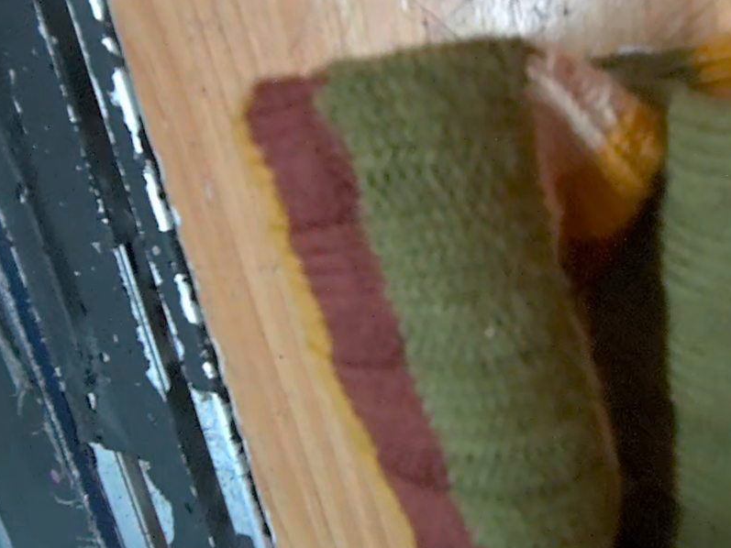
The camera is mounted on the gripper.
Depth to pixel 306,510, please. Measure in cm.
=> Around 14.7 cm
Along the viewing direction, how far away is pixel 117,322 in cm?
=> Around 17.0 cm
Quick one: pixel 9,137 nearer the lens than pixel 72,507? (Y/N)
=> Y
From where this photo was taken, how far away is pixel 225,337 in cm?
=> Around 14.3 cm
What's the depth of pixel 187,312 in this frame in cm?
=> Around 15.4 cm
